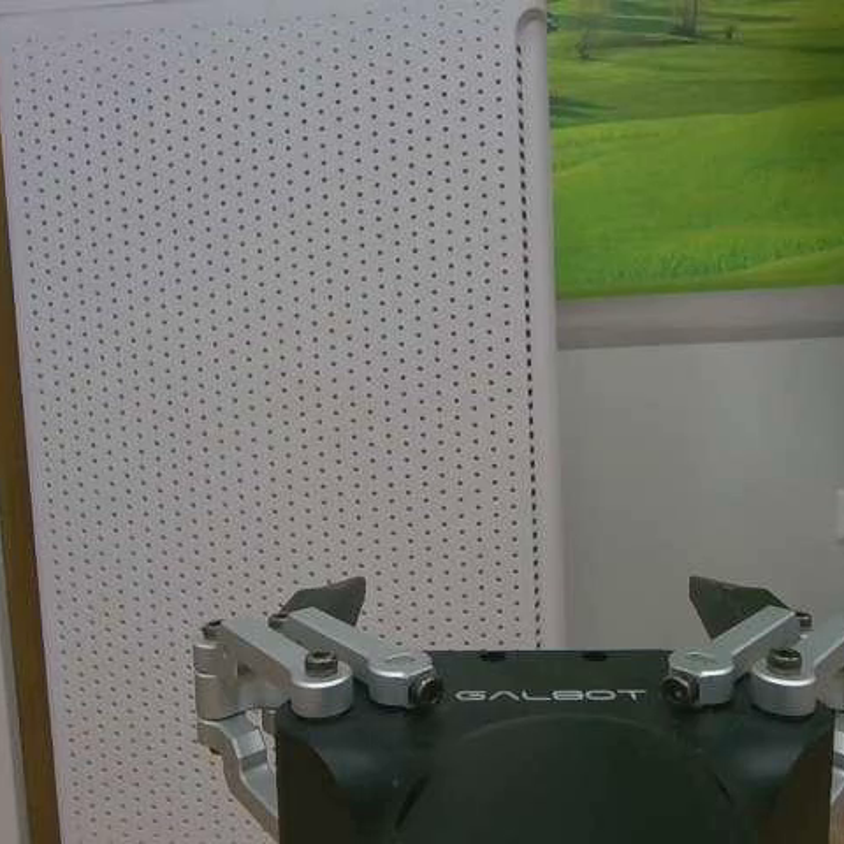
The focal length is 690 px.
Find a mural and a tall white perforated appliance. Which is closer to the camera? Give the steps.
Mural: pixel (746, 141), depth: about 113.3 cm
Tall white perforated appliance: pixel (282, 203), depth: about 67.2 cm
Comparison: 67.2 < 113.3
Answer: tall white perforated appliance
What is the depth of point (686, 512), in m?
1.196
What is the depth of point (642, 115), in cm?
114.7
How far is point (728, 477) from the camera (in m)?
1.183
